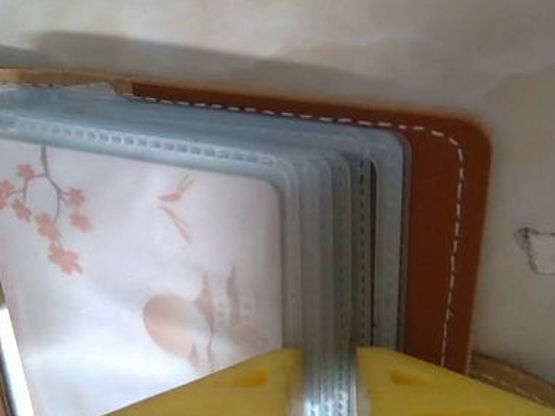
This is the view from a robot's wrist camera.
Q1. Give me the range from the camera to the spot at pixel [116, 306].
A) 0.05 m
B) 0.10 m
C) 0.22 m
A1. B) 0.10 m

Q2. Give me the range from the camera to the spot at pixel [233, 84].
A) 0.04 m
B) 0.09 m
A2. B) 0.09 m

Q3. Give me the range from the camera to the spot at pixel [47, 207].
A) 0.16 m
B) 0.10 m
A3. B) 0.10 m

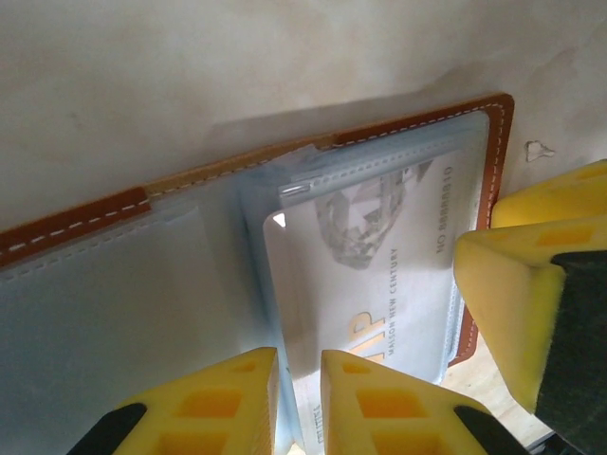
Q4. Give me the range from the camera to the spot at pixel [72, 124].
A) 0.12 m
B) 0.07 m
C) 0.23 m
D) 0.42 m
A4. B) 0.07 m

Q5. Give me the range from the camera to the spot at pixel [505, 191].
A) 0.13 m
B) 0.24 m
A5. A) 0.13 m

Q6. Give me the range from the camera to the spot at pixel [544, 289].
A) 0.03 m
B) 0.04 m
C) 0.07 m
A6. C) 0.07 m

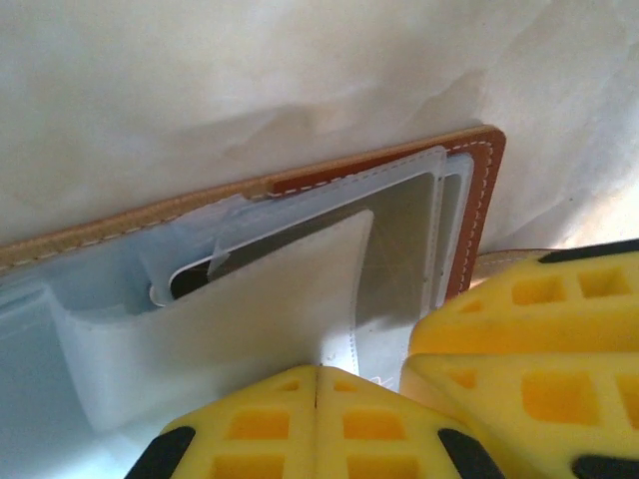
Q7. Give me the range from the camera to the spot at pixel [235, 179].
A) 0.02 m
B) 0.12 m
C) 0.04 m
D) 0.07 m
A7. D) 0.07 m

Q8. Give me the range from the camera to the spot at pixel [245, 298].
A) 0.01 m
B) 0.02 m
C) 0.07 m
D) 0.04 m
A8. C) 0.07 m

Q9. Give me the range from the camera to the spot at pixel [238, 436].
A) 0.04 m
B) 0.07 m
A9. B) 0.07 m

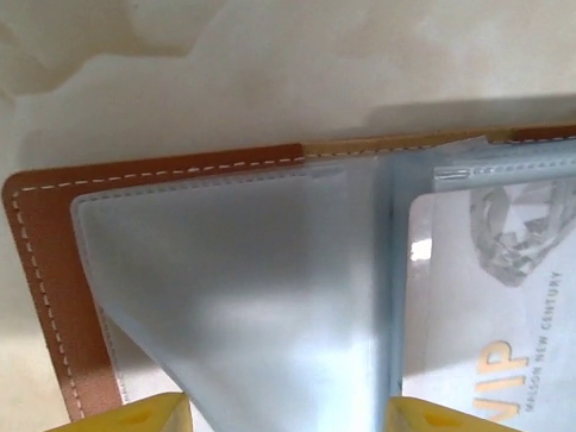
Q10. Give me the range from the camera to the spot at pixel [393, 191].
A) 0.07 m
B) 0.09 m
A10. B) 0.09 m

Q11. Give me the range from the camera to the spot at pixel [323, 285].
A) 0.21 m
B) 0.10 m
A11. B) 0.10 m

Q12. Give me the range from the camera to the spot at pixel [543, 75].
A) 0.14 m
B) 0.07 m
C) 0.10 m
D) 0.21 m
A12. C) 0.10 m

